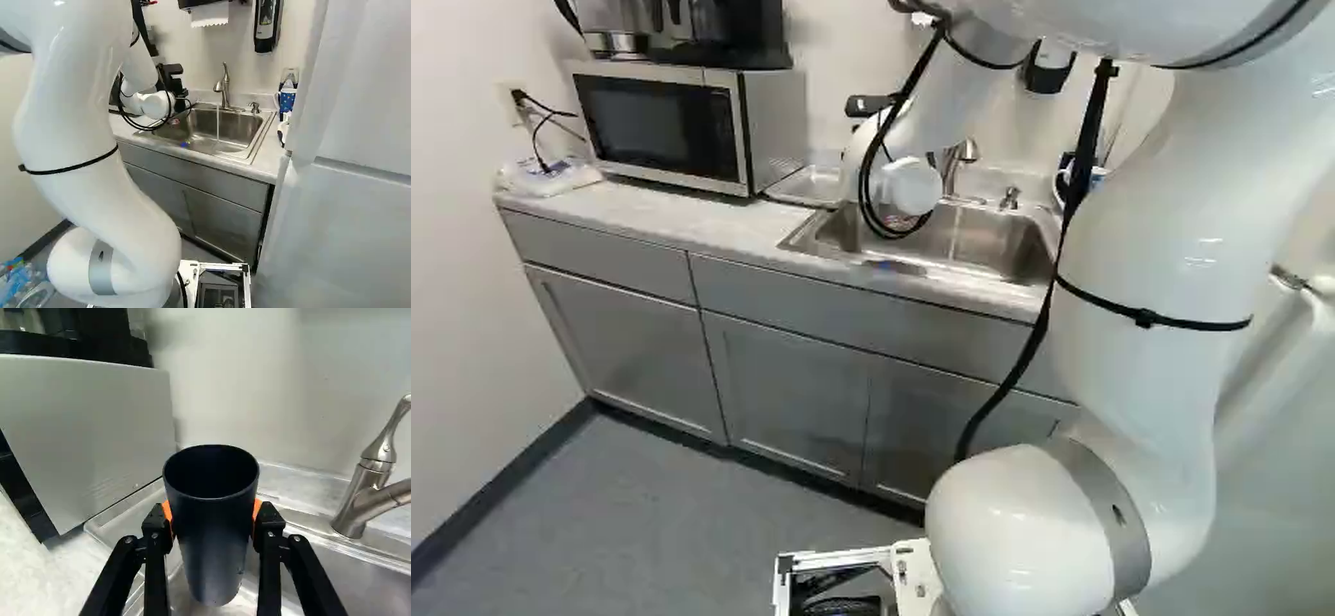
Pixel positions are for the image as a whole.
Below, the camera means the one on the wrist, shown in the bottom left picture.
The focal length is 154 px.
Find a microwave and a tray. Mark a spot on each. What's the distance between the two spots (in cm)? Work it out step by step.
Microwave: pixel (84, 436), depth ~ 28.3 cm
Tray: pixel (123, 502), depth ~ 38.5 cm
Difference across the image ~ 14.6 cm
Depth difference = 38.5 - 28.3 = 10.2 cm
Total distance = sqrt(difference across the image**2 + depth difference**2) = sqrt(14.6**2 + 10.2**2) = 17.8 cm
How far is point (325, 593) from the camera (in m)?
0.08
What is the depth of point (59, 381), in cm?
23.4
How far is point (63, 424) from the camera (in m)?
0.25
